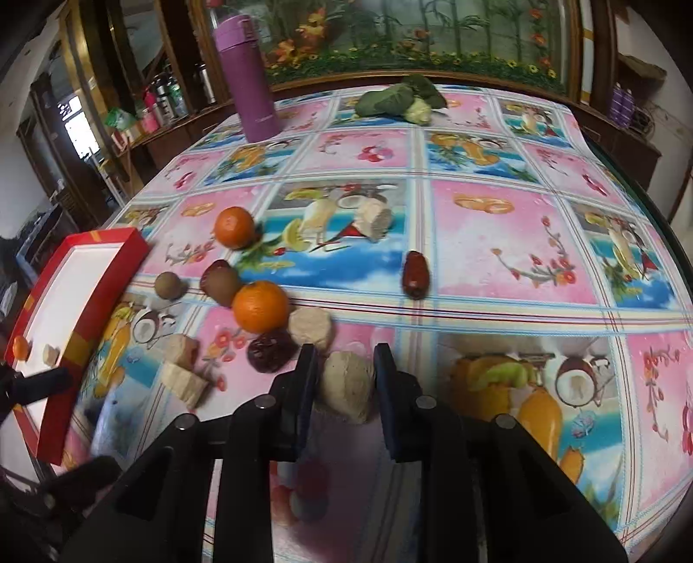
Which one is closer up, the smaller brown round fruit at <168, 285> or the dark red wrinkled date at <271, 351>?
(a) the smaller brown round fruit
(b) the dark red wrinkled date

(b)

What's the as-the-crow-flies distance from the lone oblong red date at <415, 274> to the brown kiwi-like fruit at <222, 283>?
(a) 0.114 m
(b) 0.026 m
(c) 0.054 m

(a)

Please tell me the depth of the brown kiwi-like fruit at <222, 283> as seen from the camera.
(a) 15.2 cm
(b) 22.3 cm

(a)

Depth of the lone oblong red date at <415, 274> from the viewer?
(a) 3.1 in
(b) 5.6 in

(b)

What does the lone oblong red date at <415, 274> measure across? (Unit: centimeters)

1.6 cm

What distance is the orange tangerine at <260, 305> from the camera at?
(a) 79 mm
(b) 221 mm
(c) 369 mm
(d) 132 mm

(d)

